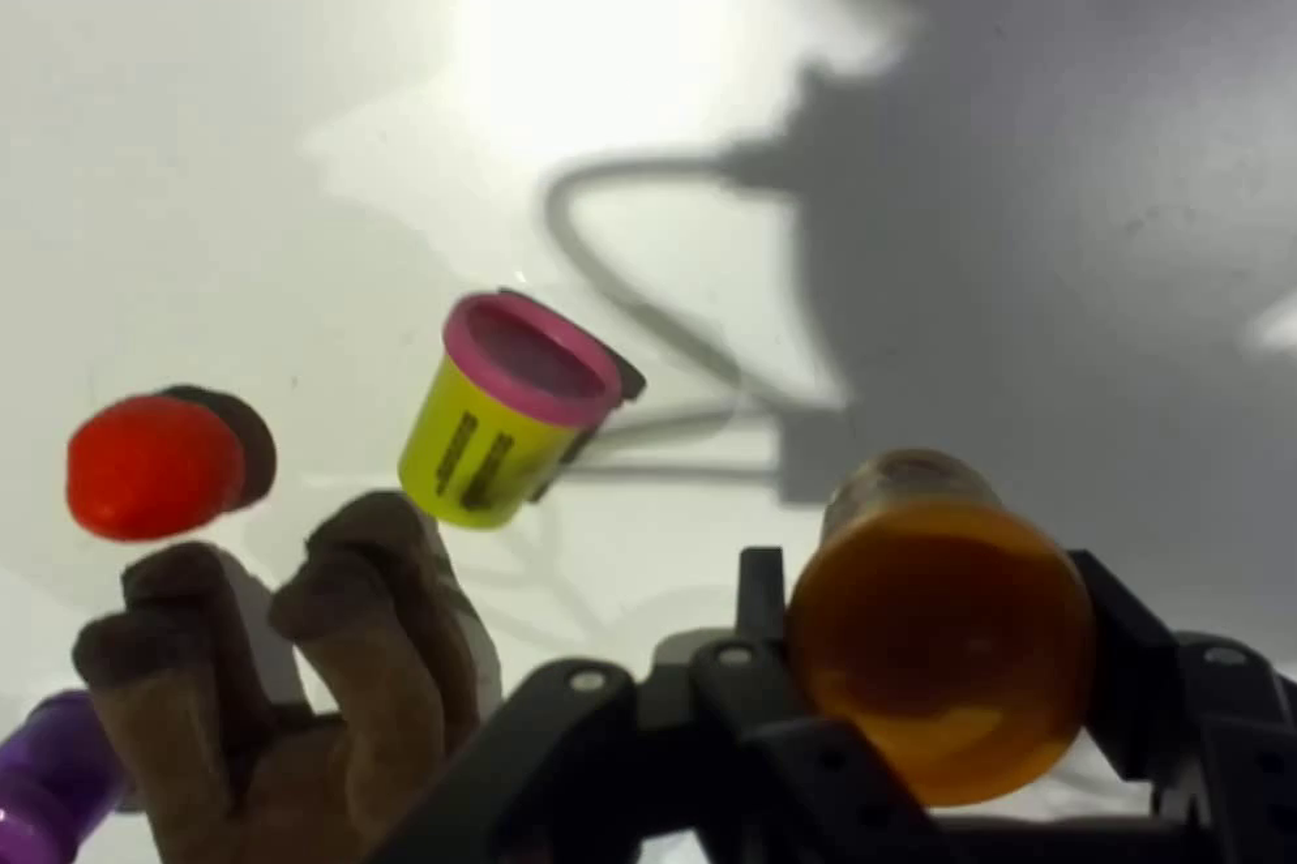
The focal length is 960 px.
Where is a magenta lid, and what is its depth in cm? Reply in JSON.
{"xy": [517, 347], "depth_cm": 25.9}
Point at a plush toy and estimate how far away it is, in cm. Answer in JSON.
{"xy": [274, 785], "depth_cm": 30.2}
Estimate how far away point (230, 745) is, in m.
0.31
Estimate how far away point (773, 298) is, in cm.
28.7
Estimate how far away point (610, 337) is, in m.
0.29
